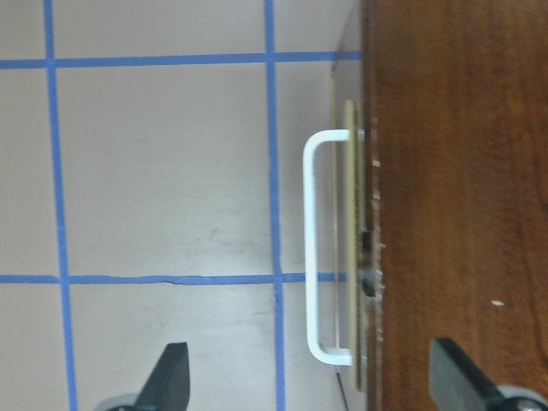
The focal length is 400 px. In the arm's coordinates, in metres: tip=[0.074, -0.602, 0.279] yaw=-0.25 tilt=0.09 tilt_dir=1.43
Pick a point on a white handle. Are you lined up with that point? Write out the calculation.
White handle: pixel (330, 355)
Going straight down, the gripper lands at: (292, 252)
Error right in the picture ≈ 0.026 m
Error up in the picture ≈ -0.067 m
Picture right, in the arm's axes = (cos(yaw), sin(yaw)) = (cos(-0.25), sin(-0.25)) = (0.969, -0.247)
Picture up, in the arm's axes = (-sin(yaw), cos(yaw)) = (0.247, 0.969)
Move = error right × picture right + error up × picture up = 0.026 × (0.969, -0.247) + (-0.067) × (0.247, 0.969) = (0.009, -0.071) m
Goal = tip + move = (0.074, -0.602) + (0.009, -0.071) = (0.083, -0.673) m
Distance to move = √(0.009² + (-0.071)²) = 0.072 m
Lined up (within 0.02 m)? 0.072 ≥ 0.02, so no
